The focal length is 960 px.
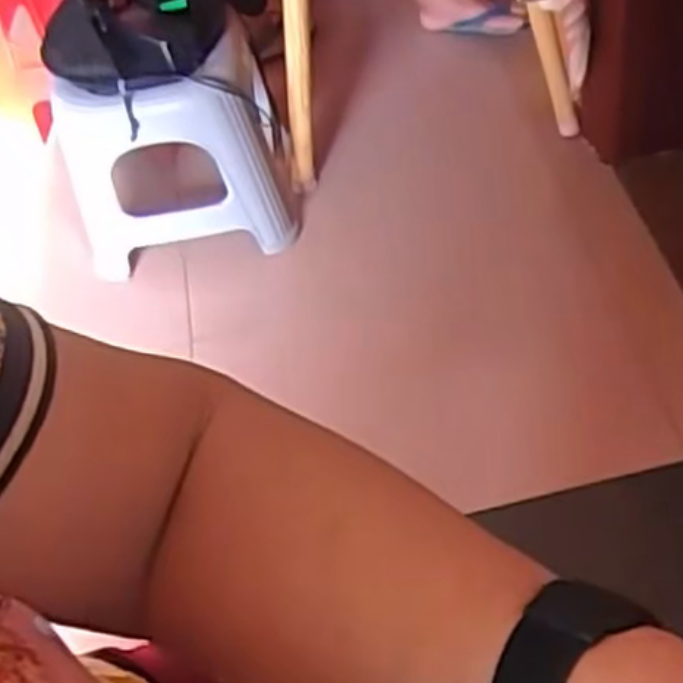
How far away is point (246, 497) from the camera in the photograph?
321 mm

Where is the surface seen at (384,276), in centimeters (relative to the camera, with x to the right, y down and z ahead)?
(7.8, -11.6, 166.8)

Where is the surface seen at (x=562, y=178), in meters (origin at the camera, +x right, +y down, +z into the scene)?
(0.381, -0.283, 1.601)

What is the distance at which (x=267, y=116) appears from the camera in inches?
56.02

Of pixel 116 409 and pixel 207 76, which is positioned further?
pixel 207 76

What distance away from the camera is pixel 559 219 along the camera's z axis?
1599 mm

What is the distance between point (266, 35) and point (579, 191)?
2.313ft

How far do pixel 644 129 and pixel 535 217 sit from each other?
0.822 feet

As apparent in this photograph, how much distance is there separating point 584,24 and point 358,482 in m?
1.16

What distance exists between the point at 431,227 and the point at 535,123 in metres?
0.26

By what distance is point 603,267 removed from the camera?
1551 mm

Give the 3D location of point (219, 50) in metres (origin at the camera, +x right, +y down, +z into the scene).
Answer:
(-0.167, -0.405, 1.323)

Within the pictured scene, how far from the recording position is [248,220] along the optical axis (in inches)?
57.89

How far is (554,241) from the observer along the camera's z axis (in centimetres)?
159.3

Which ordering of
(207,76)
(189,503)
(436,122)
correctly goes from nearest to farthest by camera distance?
(189,503)
(207,76)
(436,122)

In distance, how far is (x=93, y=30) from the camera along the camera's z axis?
4.233ft

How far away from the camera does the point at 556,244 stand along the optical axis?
62.69 inches

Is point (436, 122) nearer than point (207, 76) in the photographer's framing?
No

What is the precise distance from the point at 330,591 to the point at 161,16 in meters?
1.18

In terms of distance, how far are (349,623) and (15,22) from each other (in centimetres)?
163.8

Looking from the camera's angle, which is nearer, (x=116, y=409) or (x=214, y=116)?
(x=116, y=409)

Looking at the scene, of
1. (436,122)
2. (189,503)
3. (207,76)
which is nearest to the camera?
(189,503)

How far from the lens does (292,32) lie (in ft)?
4.60
